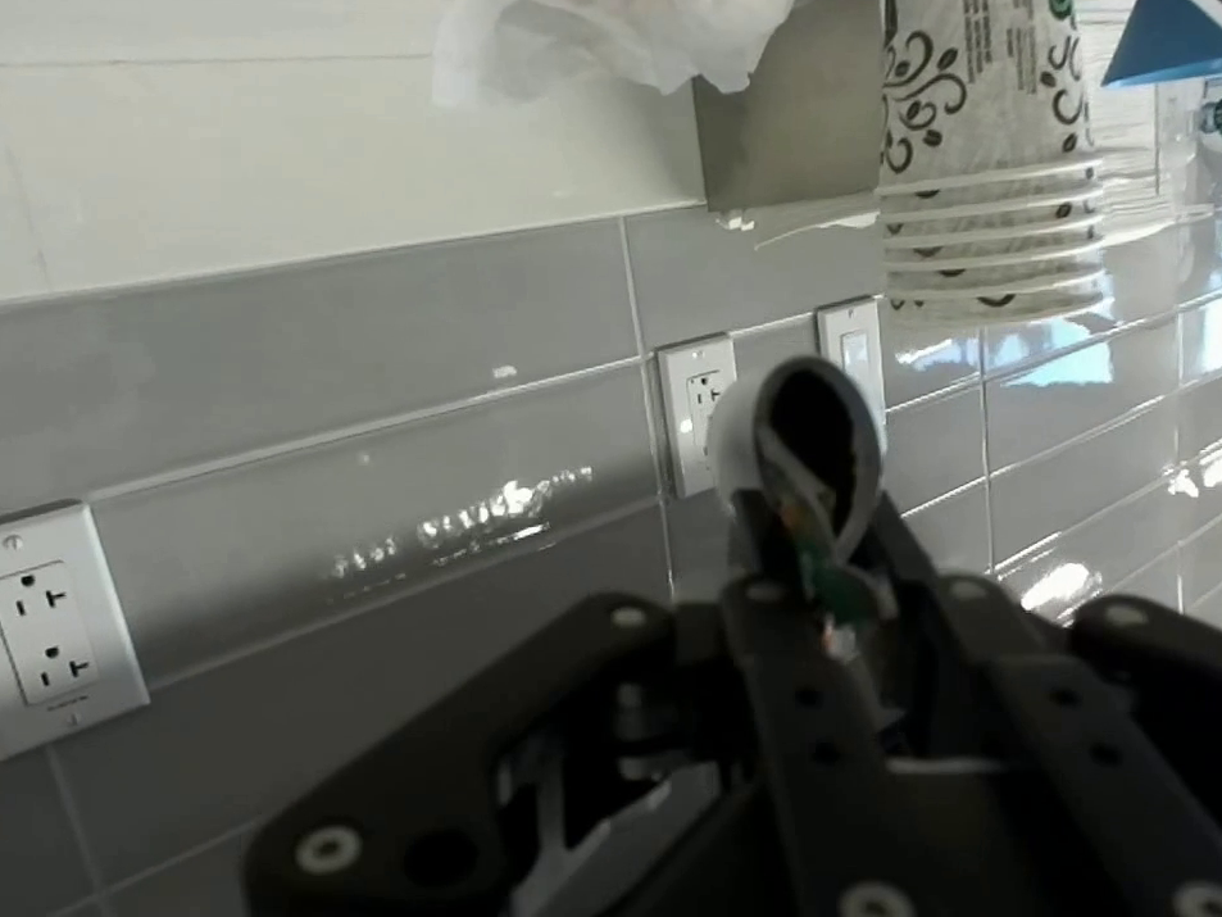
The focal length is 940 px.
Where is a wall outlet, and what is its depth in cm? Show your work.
Position in the image: (18, 566)
Edge pixels: (1, 518), (77, 729)
Apparent size = sqrt((77 - 1)^2 + (729 - 518)^2) = 224 px
Actual size: about 11.5 cm
Distance from the camera = focal length * actual size / apparent size = 940 * 11.5 / 224 = 48.3 cm
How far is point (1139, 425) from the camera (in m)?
1.102
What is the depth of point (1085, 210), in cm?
36.2
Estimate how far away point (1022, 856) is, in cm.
8.4
